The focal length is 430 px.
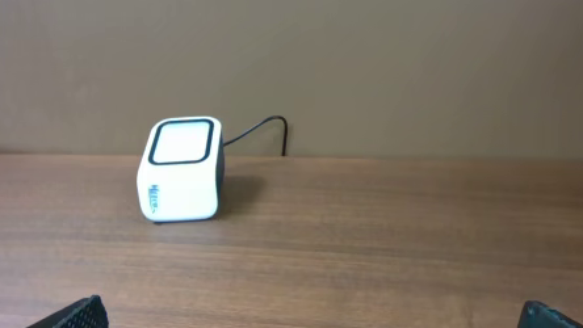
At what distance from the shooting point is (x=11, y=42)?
0.650m

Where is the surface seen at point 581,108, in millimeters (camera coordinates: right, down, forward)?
(386, -74, 546)

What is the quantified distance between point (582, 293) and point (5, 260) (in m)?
0.553

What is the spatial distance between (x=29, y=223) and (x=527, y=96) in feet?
2.124

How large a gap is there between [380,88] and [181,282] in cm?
35.9

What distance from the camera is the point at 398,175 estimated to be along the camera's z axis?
1.865ft

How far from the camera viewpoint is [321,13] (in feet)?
1.811

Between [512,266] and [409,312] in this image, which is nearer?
[409,312]

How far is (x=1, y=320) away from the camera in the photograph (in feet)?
1.216

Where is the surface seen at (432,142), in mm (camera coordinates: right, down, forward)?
(203, -31, 602)

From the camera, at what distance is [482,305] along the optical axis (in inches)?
13.56

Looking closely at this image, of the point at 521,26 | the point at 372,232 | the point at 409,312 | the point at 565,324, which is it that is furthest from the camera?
the point at 521,26

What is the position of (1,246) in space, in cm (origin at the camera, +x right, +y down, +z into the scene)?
(-31.7, 9.0, 47.8)

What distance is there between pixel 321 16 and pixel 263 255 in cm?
31.7

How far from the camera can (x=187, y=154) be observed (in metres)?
0.501

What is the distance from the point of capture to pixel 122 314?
367 mm

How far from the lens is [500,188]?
0.517 m

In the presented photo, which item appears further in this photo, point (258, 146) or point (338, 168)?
point (258, 146)

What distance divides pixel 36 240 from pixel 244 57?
1.115 feet

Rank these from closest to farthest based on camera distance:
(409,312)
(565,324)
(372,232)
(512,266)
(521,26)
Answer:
(565,324) < (409,312) < (512,266) < (372,232) < (521,26)

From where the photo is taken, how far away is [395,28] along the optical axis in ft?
1.780

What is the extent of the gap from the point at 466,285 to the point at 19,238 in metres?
0.477

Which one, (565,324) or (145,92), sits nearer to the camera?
(565,324)
